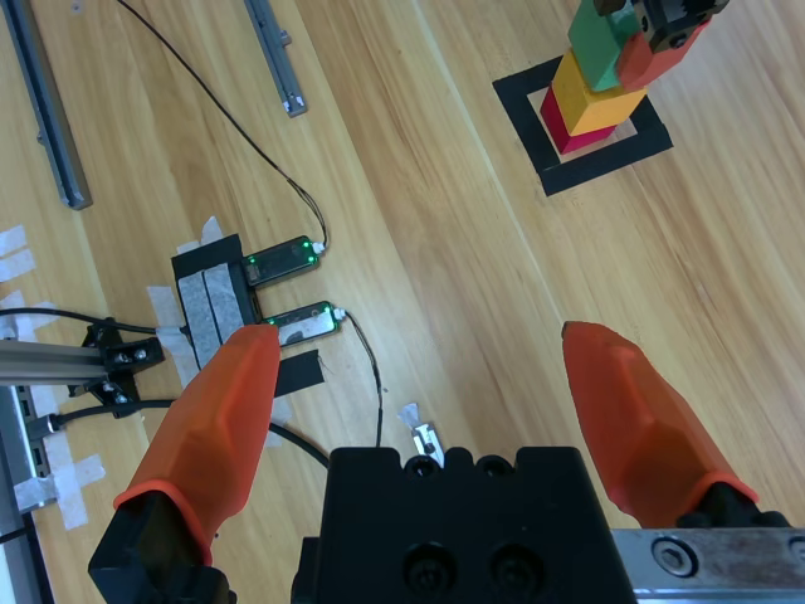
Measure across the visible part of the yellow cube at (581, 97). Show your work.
Actual size ~ 5.3 cm
Opposite edges: (553, 83), (624, 120)
Apparent size = sqrt((624 - 553)**2 + (120 - 83)**2) = 80 px
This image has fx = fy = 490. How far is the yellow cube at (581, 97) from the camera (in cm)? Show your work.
Distance = focal length * actual size / apparent size = 490 * 5.3 / 80 = 32.5 cm
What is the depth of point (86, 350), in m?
0.333
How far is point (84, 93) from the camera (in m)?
0.405
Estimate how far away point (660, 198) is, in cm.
36.1
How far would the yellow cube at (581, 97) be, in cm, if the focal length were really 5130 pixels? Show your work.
Distance = focal length * actual size / apparent size = 5130 * 5.3 / 80 = 339.9 cm
